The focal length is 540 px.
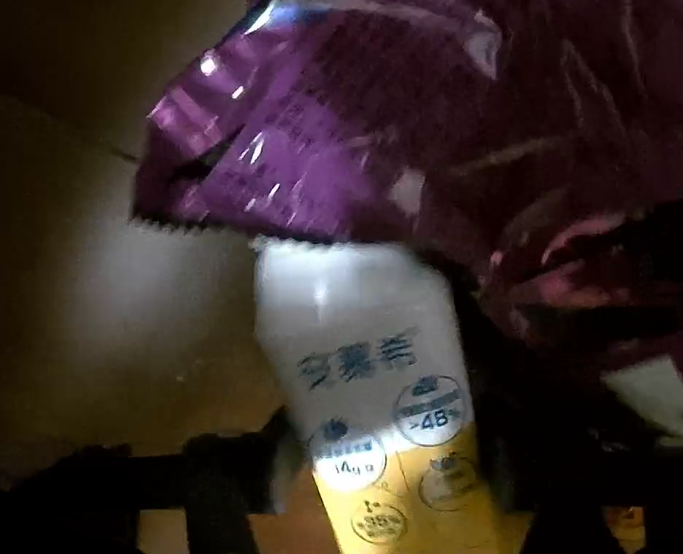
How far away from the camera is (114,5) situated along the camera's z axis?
0.140m

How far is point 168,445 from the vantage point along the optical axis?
0.589 feet

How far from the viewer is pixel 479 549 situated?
0.099m

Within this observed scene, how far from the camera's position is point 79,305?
16.5 cm

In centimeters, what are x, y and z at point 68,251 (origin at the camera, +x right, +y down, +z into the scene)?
(-8.9, -0.8, 16.0)

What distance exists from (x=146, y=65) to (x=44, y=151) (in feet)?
0.141

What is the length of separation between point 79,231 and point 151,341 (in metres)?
0.043

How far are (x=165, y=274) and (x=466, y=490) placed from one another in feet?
0.365

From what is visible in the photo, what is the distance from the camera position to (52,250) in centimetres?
15.9

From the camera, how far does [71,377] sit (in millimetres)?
173

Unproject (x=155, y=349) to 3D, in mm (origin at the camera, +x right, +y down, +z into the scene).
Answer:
(-62, 24, 171)

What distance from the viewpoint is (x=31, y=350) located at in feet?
0.553

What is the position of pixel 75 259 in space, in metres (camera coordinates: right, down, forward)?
(-0.087, -0.005, 0.161)

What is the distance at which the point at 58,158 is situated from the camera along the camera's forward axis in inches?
5.95

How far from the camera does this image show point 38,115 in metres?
0.146

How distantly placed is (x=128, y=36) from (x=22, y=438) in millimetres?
152
